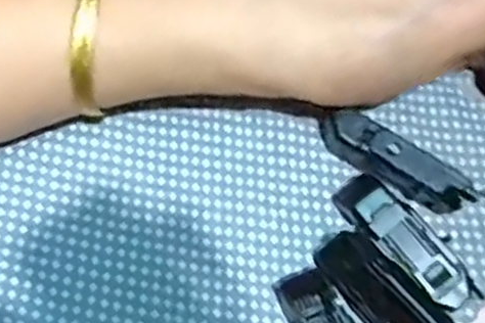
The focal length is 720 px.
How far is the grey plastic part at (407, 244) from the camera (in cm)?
28.5
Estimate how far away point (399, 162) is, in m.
0.285
